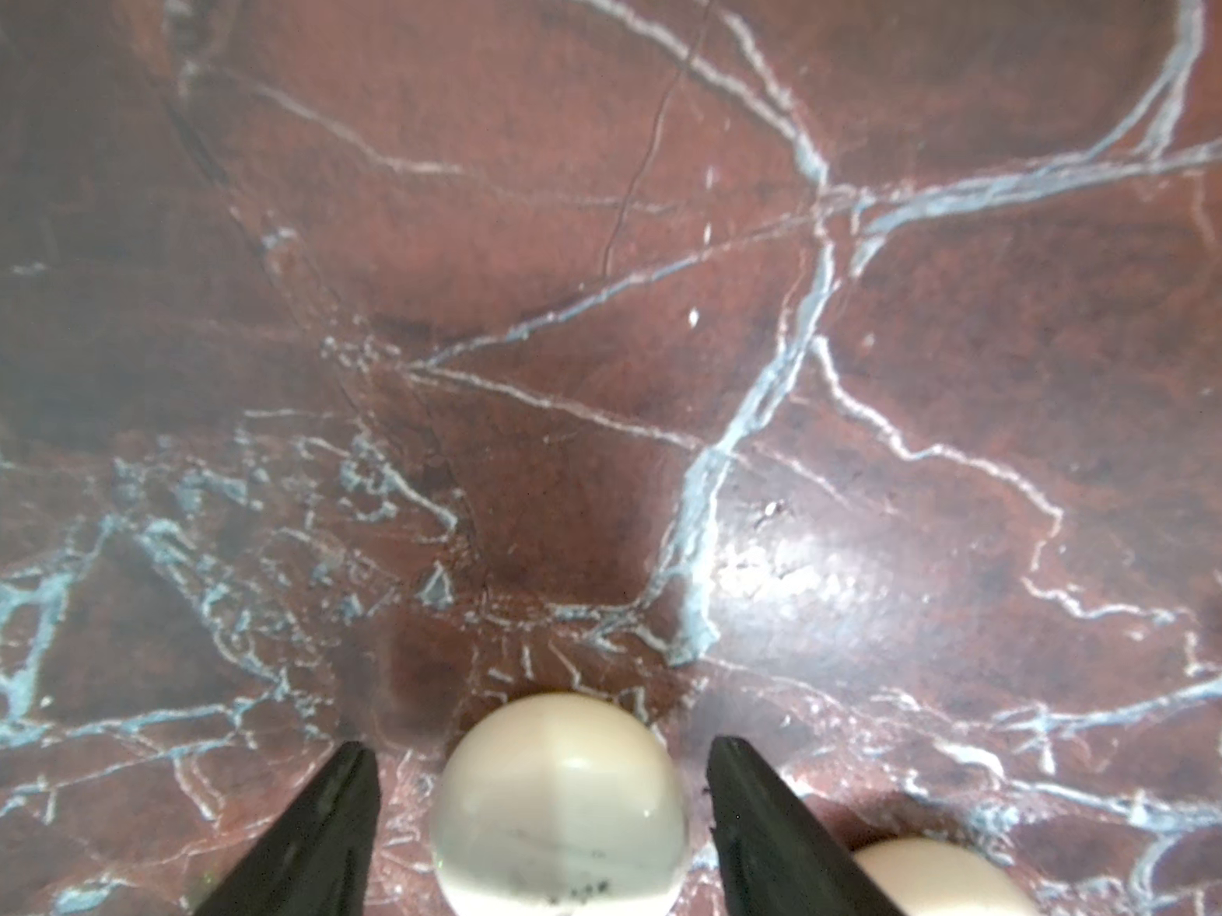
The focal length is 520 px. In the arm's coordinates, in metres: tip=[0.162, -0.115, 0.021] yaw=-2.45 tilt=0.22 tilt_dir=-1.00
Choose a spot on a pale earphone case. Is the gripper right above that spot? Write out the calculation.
Pale earphone case: pixel (561, 816)
Going straight down, the gripper lands at: (542, 758)
Offset right in the image: about 0.003 m
Offset up in the image: about -0.005 m
Image right, in the arm's axes = (cos(yaw), sin(yaw)) = (cos(-2.45), sin(-2.45)) = (-0.770, -0.638)
Image up, in the arm's axes = (-sin(yaw), cos(yaw)) = (0.638, -0.770)
Move = offset right * image right + offset up * image up = 0.003 * (-0.770, -0.638) + (-0.005) * (0.638, -0.770) = (-0.005, 0.002) m
New position = tip + move = (0.162, -0.115) + (-0.005, 0.002) = (0.157, -0.113) m
Length of the move = sqrt((-0.005)^2 + 0.002^2) = 0.005 m
Lined up (within 0.02 m)? 0.005 < 0.02, so yes
